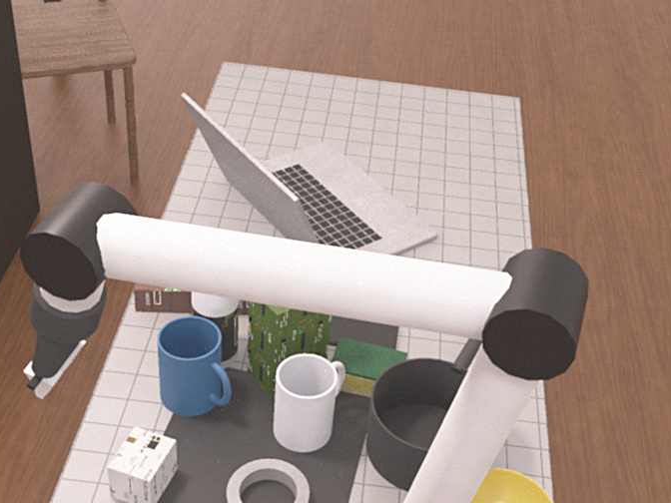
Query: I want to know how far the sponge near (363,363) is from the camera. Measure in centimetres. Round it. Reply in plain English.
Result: Looks like 149 centimeters.
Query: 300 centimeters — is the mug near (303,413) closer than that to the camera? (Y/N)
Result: Y
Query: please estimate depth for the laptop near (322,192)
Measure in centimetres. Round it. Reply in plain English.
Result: Roughly 186 centimeters from the viewpoint.
